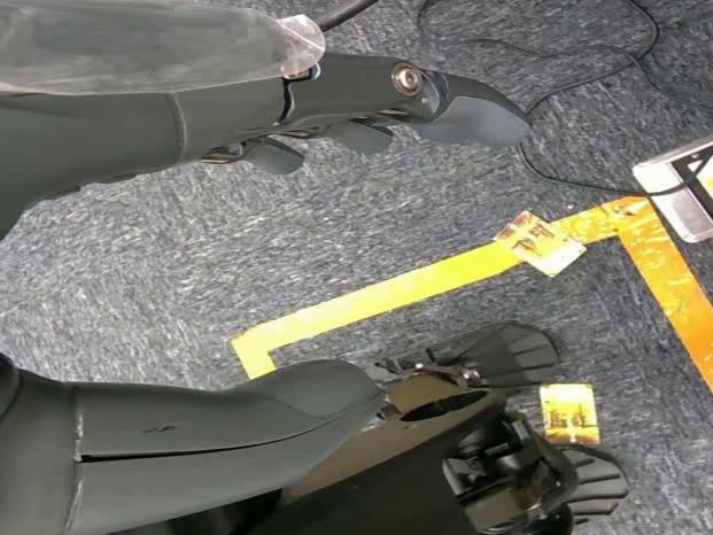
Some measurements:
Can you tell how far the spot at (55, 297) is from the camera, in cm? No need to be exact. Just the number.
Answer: 62
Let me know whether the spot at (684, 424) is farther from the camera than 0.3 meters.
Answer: yep
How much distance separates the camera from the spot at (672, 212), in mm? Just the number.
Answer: 502
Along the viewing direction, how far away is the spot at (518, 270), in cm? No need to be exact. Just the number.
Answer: 54
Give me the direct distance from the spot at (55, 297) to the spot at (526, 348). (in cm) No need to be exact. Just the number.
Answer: 57
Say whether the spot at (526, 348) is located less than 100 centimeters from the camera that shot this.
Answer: yep
